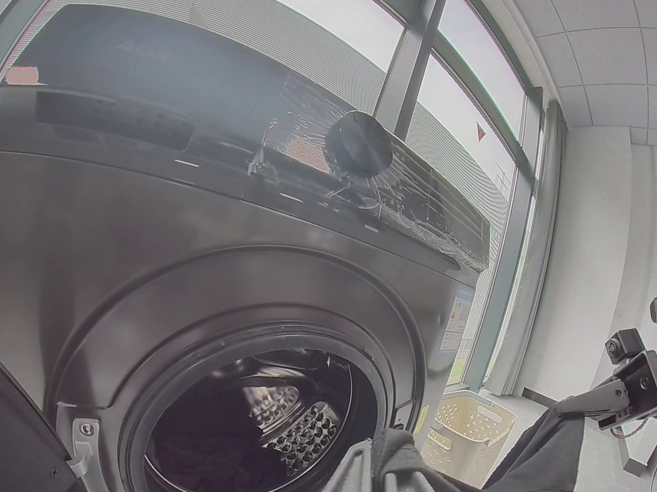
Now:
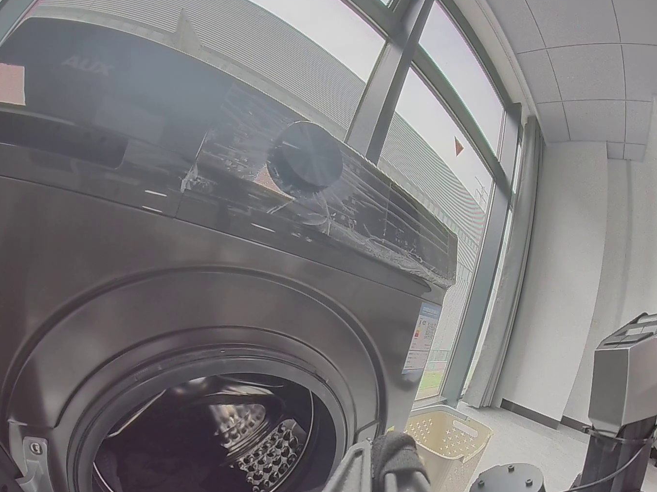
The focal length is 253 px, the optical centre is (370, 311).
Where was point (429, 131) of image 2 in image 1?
[451, 116]
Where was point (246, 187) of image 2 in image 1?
[306, 172]
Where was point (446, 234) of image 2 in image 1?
[480, 219]
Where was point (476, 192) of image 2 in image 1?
[497, 178]
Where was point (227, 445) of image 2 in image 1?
[261, 427]
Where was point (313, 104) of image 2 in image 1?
[336, 93]
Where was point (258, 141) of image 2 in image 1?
[316, 129]
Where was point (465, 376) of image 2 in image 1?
[487, 363]
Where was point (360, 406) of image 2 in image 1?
[399, 385]
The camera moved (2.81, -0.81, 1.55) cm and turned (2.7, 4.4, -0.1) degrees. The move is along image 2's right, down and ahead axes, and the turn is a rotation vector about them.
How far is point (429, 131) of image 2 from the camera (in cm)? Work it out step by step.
Same point in image 1: (451, 116)
Lens distortion: too large to triangulate
Estimated depth ~ 122.1 cm
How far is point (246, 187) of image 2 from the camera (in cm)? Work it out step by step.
Same point in image 1: (306, 172)
Lens distortion: too large to triangulate
Estimated depth ~ 15.7 cm
